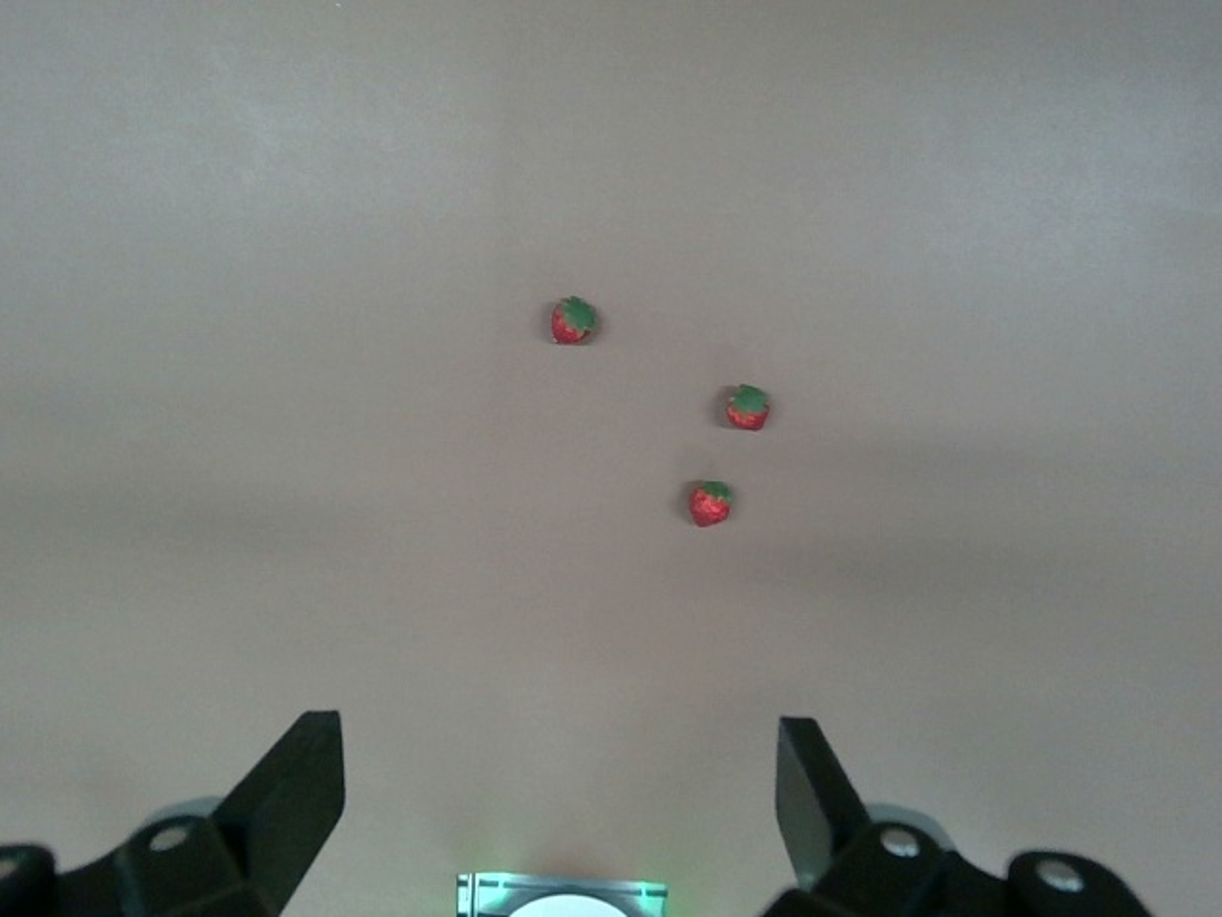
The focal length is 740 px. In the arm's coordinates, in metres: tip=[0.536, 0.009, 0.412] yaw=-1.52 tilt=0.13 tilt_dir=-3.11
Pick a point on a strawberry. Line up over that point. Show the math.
Strawberry: at (711, 497)
Spot straight below the gripper: (597, 406)
Error right in the image ~ 0.086 m
Error up in the image ~ -0.067 m
Image right, in the arm's axes = (cos(yaw), sin(yaw)) = (cos(-1.52), sin(-1.52)) = (0.051, -0.999)
Image up, in the arm's axes = (-sin(yaw), cos(yaw)) = (0.999, 0.051)
Move = error right * image right + error up * image up = 0.086 * (0.051, -0.999) + (-0.067) * (0.999, 0.051) = (-0.063, -0.089) m
Goal = tip + move = (0.536, 0.009) + (-0.063, -0.089) = (0.473, -0.080) m
Distance to move = sqrt((-0.063)**2 + (-0.089)**2) = 0.109 m
Lined up before the move (within 0.02 m)? 0.109 >= 0.02, so no
